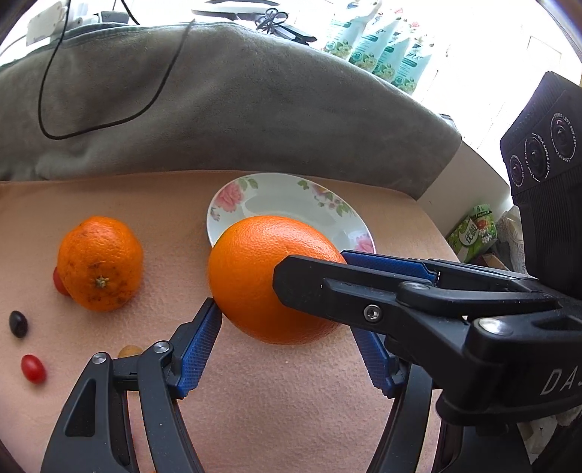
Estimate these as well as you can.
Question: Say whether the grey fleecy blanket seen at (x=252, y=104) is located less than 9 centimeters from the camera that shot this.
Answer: no

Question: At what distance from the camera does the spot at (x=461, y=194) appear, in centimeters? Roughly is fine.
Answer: Roughly 53 centimeters.

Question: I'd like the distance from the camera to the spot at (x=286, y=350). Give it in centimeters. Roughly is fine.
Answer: 17 centimeters from the camera.

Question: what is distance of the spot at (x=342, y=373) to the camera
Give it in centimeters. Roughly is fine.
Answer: 17 centimeters from the camera.

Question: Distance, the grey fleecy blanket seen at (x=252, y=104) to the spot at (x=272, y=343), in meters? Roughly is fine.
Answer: Roughly 0.22 meters in a straight line.

